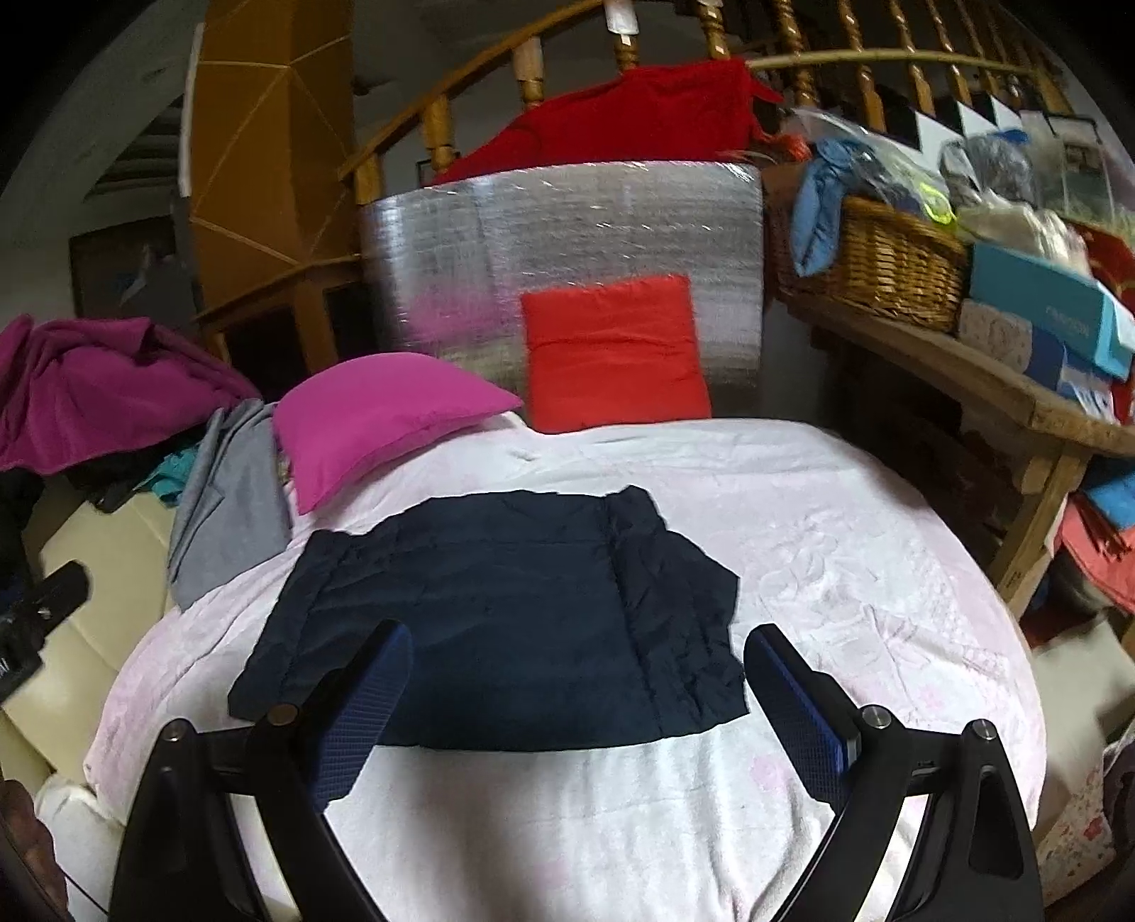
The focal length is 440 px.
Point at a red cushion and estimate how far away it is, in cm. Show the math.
Position in the image: (613, 354)
Edge pixels: (527, 362), (698, 346)
Span in pixels = sqrt((698 - 527)^2 + (362 - 346)^2) = 172 px
Actual span: about 39.1 cm
Distance = focal length * actual span / span in pixels = 440 * 39.1 / 172 = 100.0 cm
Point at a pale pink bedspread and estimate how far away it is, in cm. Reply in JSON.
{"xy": [816, 540], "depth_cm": 50.0}
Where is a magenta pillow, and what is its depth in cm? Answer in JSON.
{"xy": [377, 419], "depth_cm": 60.9}
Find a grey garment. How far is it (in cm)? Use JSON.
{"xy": [227, 497], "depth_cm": 59.5}
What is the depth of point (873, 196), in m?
0.46
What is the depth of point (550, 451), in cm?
78.3
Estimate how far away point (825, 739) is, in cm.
6.4
